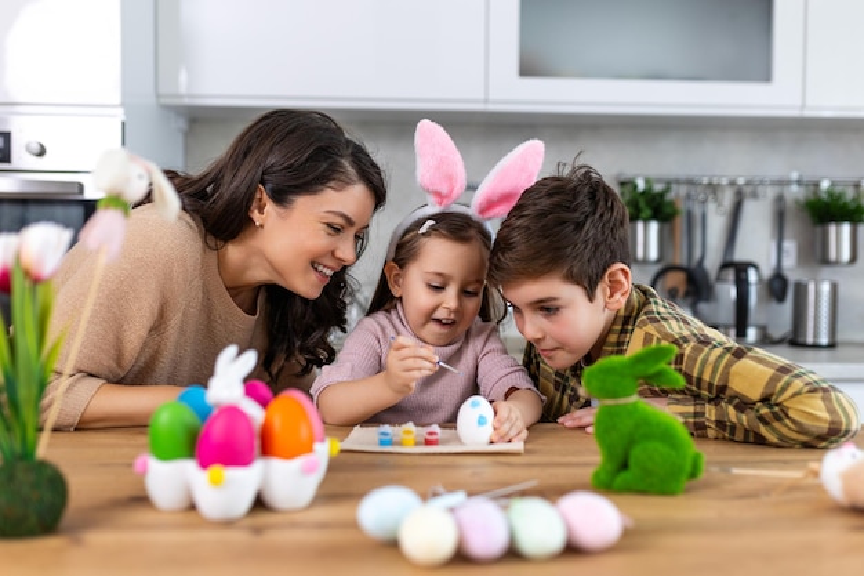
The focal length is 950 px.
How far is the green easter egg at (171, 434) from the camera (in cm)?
84.7
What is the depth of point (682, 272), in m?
2.953
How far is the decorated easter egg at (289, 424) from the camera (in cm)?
86.2
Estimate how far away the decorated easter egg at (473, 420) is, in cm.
118.5
